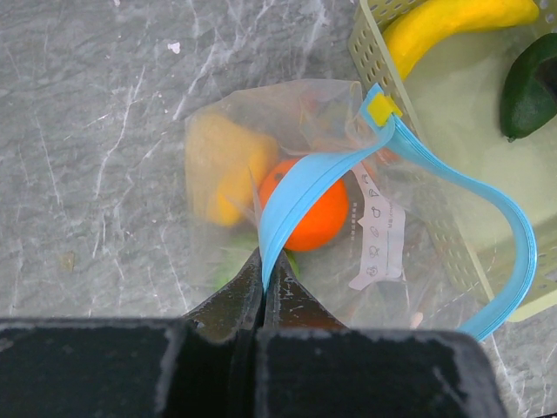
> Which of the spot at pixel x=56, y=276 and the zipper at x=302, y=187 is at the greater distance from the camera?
The spot at pixel x=56, y=276.
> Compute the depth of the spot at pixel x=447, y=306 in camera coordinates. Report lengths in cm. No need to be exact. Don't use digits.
Thirty-seven centimetres.
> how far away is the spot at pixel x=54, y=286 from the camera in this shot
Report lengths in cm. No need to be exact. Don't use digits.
Thirty-five centimetres.
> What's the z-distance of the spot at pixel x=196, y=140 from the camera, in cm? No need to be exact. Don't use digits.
Thirty-six centimetres.
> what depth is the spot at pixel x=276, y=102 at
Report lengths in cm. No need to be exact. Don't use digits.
Thirty-six centimetres.
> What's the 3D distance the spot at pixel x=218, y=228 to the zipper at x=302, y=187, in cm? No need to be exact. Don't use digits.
Twenty-six centimetres.
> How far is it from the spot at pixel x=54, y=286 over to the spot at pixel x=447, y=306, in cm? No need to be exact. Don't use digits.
Thirty-eight centimetres.
